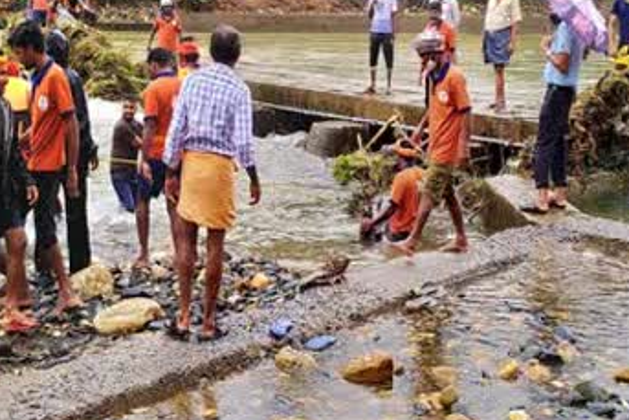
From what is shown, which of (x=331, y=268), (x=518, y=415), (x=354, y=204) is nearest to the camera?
(x=518, y=415)

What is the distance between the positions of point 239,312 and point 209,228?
0.80 meters

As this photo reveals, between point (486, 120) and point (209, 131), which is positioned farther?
point (486, 120)

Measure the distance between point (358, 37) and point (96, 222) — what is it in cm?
2555

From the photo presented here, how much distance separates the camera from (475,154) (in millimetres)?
11483

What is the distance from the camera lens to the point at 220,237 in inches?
222

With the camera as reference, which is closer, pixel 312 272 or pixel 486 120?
pixel 312 272

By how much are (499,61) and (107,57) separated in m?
6.79

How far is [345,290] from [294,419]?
1805 mm

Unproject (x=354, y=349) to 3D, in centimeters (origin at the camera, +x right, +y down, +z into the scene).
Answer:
(21, 73, 561)

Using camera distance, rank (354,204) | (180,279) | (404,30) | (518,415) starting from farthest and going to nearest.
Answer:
(404,30) > (354,204) > (180,279) > (518,415)

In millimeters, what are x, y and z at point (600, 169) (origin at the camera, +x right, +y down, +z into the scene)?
(2693, -384, 10078)

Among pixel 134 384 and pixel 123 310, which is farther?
pixel 123 310

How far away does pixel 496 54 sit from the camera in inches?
469

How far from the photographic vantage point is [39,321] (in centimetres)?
615

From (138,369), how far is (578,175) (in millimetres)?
5955

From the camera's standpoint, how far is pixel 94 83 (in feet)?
51.8

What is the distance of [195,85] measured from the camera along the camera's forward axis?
214 inches

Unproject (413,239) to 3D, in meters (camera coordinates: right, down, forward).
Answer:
(0.72, 0.21, 7.71)

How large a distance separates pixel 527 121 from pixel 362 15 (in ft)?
92.9

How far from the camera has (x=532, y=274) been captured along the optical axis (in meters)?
6.95

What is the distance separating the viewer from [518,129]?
1121 centimetres

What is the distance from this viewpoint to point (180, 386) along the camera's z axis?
5.06m
